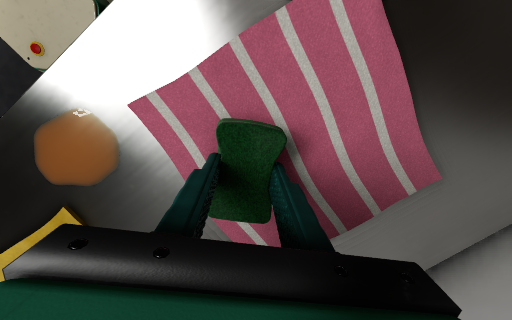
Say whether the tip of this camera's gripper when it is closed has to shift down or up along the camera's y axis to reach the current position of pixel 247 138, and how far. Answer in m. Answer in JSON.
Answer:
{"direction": "up", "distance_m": 0.027}

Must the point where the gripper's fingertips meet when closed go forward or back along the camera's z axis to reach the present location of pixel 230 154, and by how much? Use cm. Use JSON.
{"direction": "back", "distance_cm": 2.1}

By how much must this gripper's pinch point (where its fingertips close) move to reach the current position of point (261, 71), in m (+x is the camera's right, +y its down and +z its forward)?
(0.016, -0.098, 0.009)

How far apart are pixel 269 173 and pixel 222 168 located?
0.042 m

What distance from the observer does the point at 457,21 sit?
212mm

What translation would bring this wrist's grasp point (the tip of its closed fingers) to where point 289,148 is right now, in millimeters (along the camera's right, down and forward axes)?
(49, -22, 38)

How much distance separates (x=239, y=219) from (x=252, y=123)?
0.094 metres

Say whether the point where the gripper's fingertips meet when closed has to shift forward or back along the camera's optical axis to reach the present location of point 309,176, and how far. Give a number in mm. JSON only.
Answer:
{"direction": "forward", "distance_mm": 51}

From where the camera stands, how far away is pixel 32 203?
0.254 metres

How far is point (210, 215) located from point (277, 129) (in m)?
0.104

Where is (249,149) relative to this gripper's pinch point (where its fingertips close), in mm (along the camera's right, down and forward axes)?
(5, -18, -20)

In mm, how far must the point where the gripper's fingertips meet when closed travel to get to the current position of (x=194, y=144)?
71

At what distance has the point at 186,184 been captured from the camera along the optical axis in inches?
5.22

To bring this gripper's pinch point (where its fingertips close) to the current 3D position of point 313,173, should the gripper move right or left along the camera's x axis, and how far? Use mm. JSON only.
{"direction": "right", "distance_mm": 80}

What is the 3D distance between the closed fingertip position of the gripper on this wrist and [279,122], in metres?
0.068

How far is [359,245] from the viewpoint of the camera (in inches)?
11.78

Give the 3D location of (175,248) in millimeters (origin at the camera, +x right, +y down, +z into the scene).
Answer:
(-26, 28, 69)

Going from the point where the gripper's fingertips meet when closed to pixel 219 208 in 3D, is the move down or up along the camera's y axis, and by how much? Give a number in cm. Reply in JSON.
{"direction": "down", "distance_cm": 3.8}

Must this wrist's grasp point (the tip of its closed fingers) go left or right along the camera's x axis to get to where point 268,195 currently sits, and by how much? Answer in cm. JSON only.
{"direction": "right", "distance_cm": 2.2}

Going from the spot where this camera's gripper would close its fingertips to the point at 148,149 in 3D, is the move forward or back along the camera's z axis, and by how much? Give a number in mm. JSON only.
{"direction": "forward", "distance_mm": 31}
